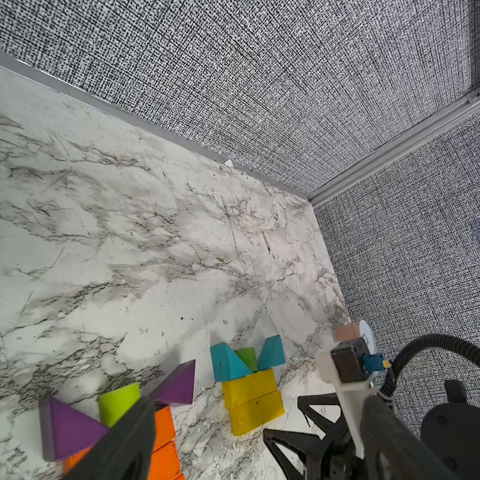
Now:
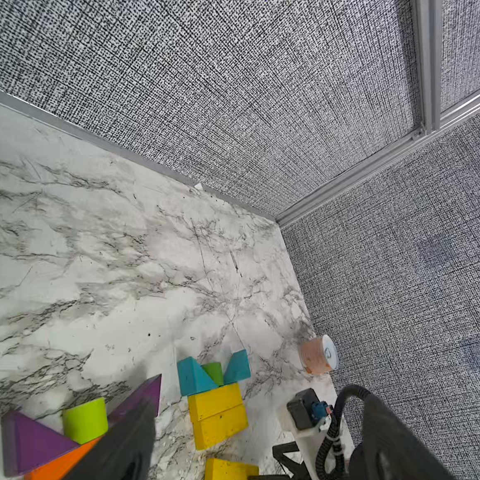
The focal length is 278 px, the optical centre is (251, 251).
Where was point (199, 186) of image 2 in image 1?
[229, 162]
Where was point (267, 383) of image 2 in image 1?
[302, 370]
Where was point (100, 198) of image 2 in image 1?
[130, 176]
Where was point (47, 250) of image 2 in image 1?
[78, 230]
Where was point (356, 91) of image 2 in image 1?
[406, 46]
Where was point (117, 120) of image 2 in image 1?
[145, 93]
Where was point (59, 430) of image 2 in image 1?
[95, 415]
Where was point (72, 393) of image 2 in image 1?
[107, 377]
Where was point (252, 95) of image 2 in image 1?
[287, 57]
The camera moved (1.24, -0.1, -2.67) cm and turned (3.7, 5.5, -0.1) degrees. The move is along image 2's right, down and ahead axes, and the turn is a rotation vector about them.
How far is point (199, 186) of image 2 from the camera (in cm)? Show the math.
Same point in image 1: (229, 162)
Lens distortion: small, but non-square pixels can throw off triangulation
Depth ≈ 57.9 cm
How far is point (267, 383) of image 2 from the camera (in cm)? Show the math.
Same point in image 1: (302, 370)
Lens distortion: small, but non-square pixels can throw off triangulation
Depth ≈ 50.2 cm
